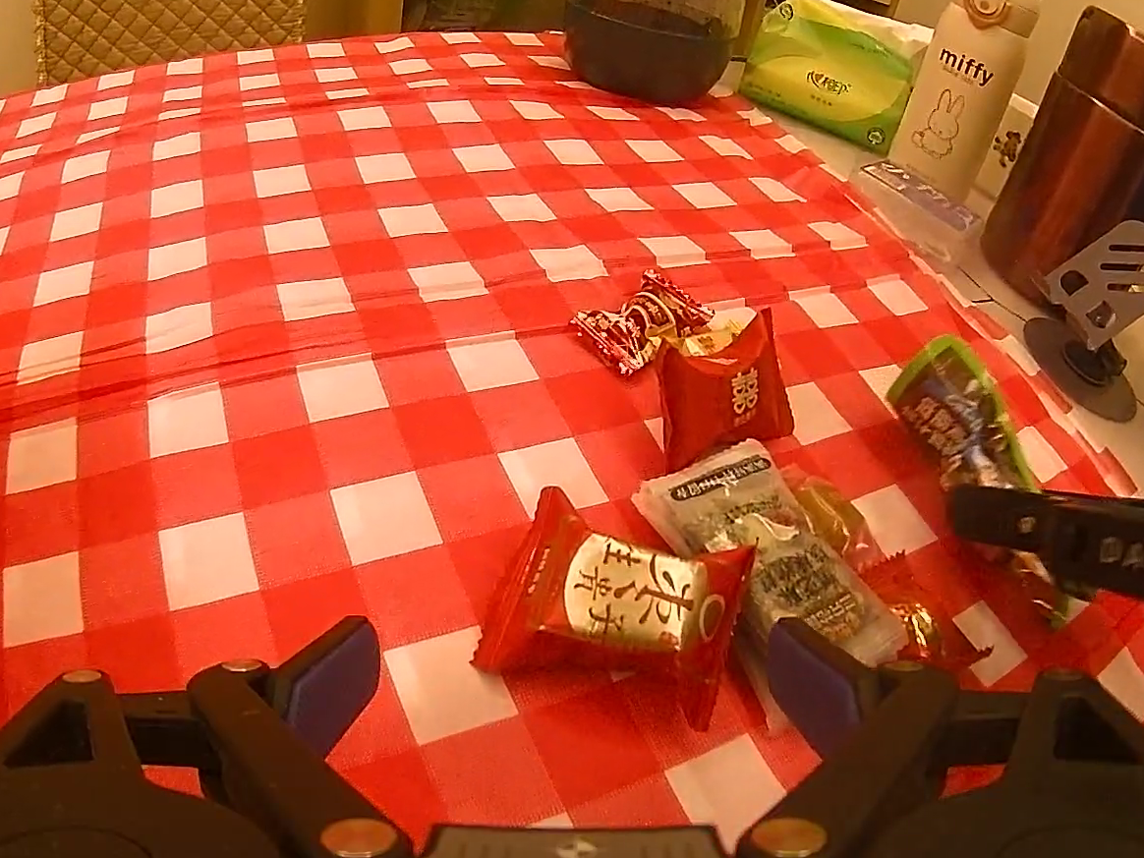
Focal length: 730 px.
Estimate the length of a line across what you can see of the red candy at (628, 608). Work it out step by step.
Real size ≈ 6.2 cm
Edge pixels: (505, 575), (730, 636)
Size in pixels = √((730 − 505)² + (636 − 575)²) = 233 px
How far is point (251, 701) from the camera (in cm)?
8.6
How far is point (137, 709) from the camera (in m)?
0.084
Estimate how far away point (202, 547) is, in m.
0.195
